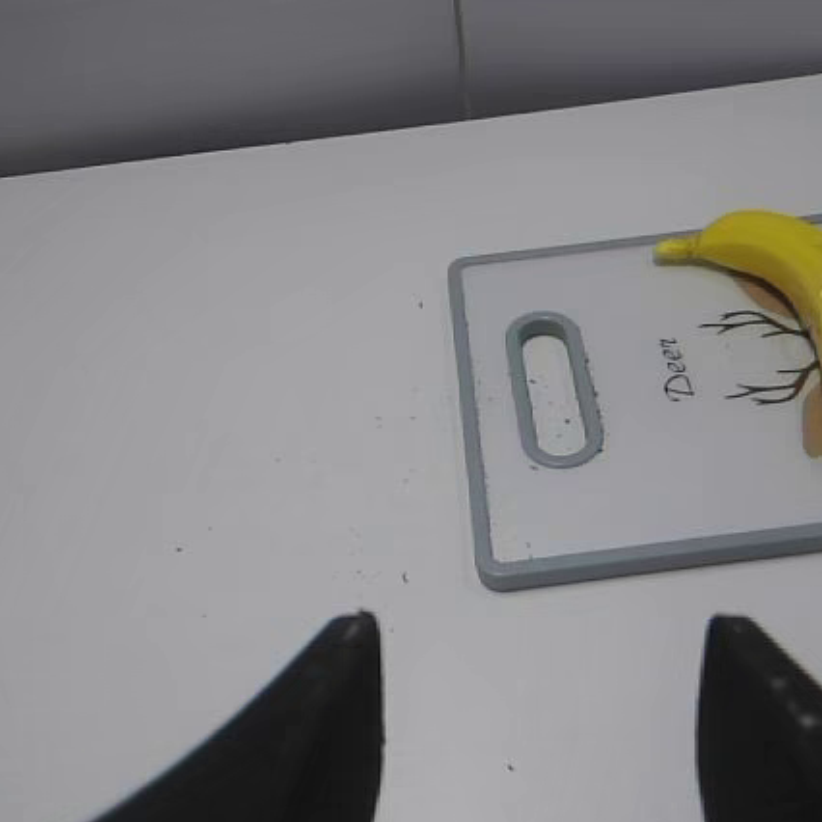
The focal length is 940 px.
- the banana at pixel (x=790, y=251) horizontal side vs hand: Right
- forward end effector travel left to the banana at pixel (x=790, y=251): 0.40 m
